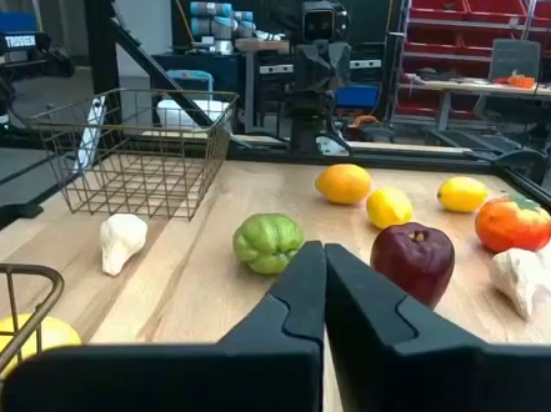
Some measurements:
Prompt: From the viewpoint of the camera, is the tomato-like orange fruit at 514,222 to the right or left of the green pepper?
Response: right

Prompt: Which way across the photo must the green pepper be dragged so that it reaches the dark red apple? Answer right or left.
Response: right

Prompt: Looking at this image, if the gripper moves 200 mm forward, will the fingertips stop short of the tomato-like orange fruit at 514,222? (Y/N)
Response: Y.

